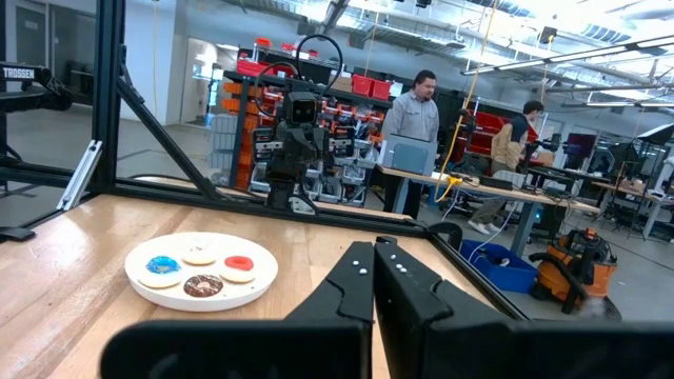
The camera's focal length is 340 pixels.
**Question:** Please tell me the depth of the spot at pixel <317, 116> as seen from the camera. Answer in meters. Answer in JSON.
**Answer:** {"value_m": 0.64}

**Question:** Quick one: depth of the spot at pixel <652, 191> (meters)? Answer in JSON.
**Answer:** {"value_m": 4.07}

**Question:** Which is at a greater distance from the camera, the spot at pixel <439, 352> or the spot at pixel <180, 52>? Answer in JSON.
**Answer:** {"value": "spot at pixel <180, 52>"}

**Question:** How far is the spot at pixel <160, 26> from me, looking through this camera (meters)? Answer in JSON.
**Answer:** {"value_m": 4.27}

